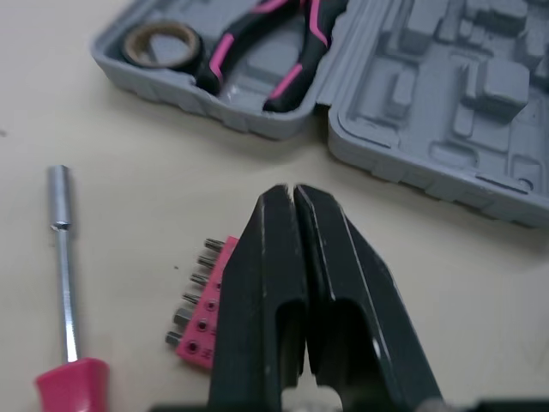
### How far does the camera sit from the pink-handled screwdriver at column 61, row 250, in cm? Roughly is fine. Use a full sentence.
The distance from the camera to the pink-handled screwdriver at column 61, row 250 is 13 centimeters.

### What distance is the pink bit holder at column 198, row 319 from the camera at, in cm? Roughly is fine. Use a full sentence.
The depth of the pink bit holder at column 198, row 319 is 12 centimeters.

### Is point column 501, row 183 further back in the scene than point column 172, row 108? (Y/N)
N.

